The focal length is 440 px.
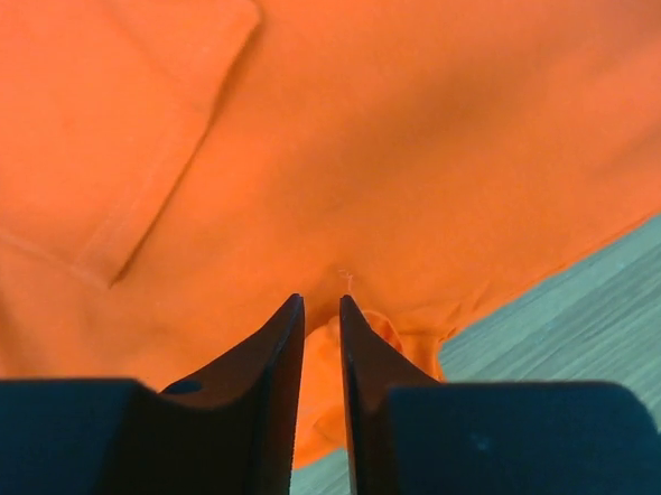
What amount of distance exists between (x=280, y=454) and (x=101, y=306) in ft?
0.539

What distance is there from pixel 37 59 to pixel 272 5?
0.338 feet

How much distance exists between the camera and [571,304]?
0.272 metres

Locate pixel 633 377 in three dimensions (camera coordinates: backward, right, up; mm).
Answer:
(-297, 210, -90)

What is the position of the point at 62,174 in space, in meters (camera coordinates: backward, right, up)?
(-0.197, -0.120, 0.033)

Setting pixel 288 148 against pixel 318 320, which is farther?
pixel 318 320

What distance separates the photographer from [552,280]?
0.266 metres

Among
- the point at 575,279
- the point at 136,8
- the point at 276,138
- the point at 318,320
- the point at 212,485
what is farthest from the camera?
the point at 575,279

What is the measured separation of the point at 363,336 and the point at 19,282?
0.608ft

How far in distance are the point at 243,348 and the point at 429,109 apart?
0.171 m

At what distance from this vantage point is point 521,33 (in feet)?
0.727

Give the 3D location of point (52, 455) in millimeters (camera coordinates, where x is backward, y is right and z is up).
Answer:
(-31, -20, -15)

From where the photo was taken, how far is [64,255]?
20.4cm

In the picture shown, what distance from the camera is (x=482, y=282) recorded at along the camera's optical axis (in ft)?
0.823

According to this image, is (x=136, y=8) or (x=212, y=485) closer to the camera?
(x=212, y=485)

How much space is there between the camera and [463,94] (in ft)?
0.735

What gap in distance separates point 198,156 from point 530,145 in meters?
0.175

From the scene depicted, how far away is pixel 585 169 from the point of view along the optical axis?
24.7 centimetres

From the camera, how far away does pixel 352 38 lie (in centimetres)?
20.8

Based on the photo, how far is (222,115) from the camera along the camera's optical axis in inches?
8.11

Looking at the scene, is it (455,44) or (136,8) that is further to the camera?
(455,44)

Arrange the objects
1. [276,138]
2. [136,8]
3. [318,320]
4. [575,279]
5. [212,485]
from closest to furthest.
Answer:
[212,485], [136,8], [276,138], [318,320], [575,279]

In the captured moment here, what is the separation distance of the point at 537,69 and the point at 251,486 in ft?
0.789
